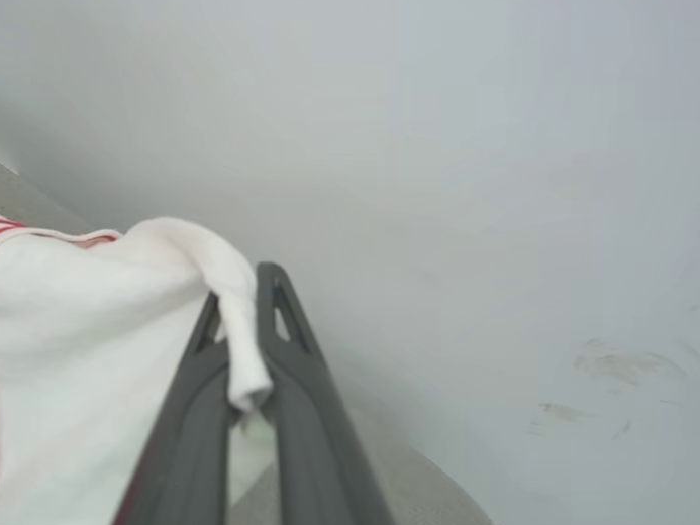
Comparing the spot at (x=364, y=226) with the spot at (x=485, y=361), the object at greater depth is the spot at (x=485, y=361).
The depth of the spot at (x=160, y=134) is 48.7 centimetres.
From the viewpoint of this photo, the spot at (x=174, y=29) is 41.3 centimetres away.
